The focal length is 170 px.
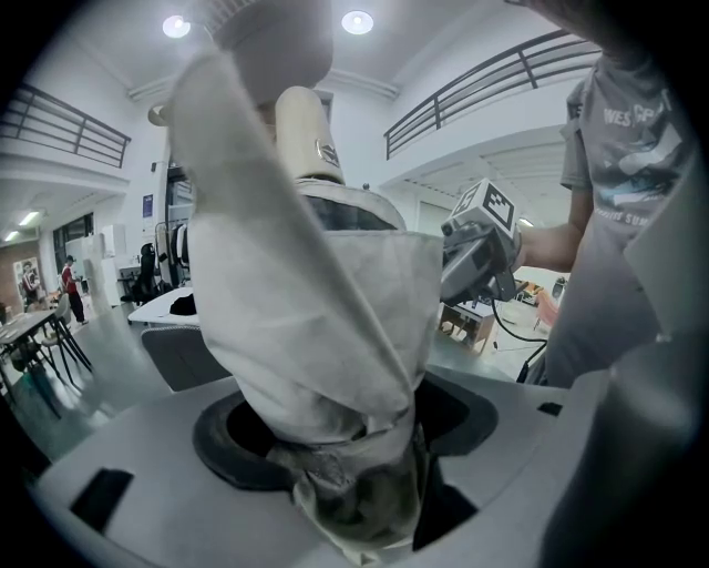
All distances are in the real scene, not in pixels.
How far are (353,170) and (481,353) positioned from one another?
3718 millimetres

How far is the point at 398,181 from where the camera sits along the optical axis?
304.7 cm

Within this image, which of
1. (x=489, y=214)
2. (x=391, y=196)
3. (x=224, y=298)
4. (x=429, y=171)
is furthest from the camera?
(x=391, y=196)

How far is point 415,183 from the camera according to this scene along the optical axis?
10.769ft

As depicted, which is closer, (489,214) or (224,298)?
(224,298)

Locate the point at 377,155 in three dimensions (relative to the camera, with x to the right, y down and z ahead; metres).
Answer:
(0.592, -2.707, 2.988)

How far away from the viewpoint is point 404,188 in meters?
3.34

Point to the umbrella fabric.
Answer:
(322, 312)

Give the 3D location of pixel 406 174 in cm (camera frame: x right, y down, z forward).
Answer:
(106.0, -204.0, 269.6)

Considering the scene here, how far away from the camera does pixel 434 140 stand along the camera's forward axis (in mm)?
1877

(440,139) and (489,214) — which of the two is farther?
(440,139)

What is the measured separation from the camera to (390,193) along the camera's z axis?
3317mm

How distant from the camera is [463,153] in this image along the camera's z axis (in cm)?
162.1

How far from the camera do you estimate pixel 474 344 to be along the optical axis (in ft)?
5.30

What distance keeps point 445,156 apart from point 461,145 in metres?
0.31

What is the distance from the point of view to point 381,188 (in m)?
3.24

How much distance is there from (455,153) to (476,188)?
8.322ft

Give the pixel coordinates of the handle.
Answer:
(305,134)

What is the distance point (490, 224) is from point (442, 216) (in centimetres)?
435.3
